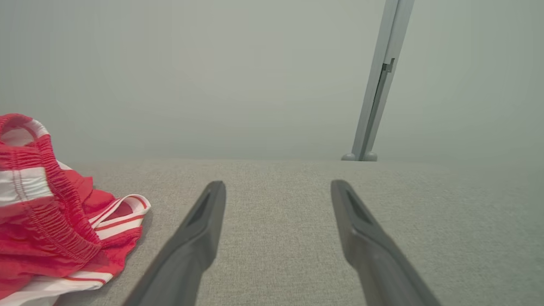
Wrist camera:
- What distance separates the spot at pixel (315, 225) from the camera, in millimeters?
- 291 mm
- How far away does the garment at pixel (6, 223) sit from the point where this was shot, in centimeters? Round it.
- 18 cm
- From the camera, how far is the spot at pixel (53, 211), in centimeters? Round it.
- 19 cm
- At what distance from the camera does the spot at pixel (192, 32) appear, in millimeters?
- 607 mm
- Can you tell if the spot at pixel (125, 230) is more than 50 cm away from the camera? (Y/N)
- N
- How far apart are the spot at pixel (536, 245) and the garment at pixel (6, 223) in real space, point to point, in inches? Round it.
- 20 in
